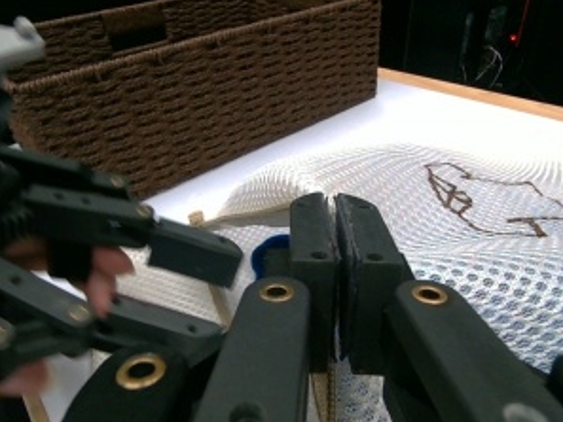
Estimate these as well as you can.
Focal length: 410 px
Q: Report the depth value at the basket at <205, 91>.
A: 14.4 in.
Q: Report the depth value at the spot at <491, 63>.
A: 67.8 in.
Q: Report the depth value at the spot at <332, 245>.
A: 3.6 in.
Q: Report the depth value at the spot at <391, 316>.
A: 2.8 in.
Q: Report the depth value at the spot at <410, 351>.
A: 2.5 in.
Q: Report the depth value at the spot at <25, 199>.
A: 6.4 in.
